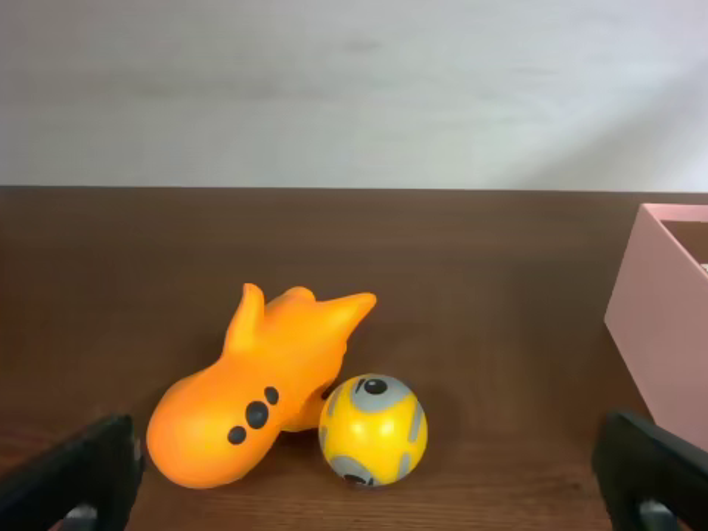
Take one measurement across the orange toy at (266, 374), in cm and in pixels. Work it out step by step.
Real size ≈ 12.7 cm
Edges: (184, 486), (319, 303)
Apparent size = sqrt((319 - 184)^2 + (486 - 303)^2) = 227 px
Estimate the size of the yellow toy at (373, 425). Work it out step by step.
Real size ≈ 5.6 cm
Edges: (373, 375), (373, 486)
Apparent size = 486 - 375 = 111 px
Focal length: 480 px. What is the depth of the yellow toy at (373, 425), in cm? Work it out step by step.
Depth = focal length * real size / apparent size = 480 * 5.6 / 111 = 24.2 cm
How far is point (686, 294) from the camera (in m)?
0.27
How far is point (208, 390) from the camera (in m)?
0.24
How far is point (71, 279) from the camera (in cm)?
44.4
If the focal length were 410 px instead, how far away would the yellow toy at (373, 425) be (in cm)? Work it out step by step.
Depth = focal length * real size / apparent size = 410 * 5.6 / 111 = 20.7 cm
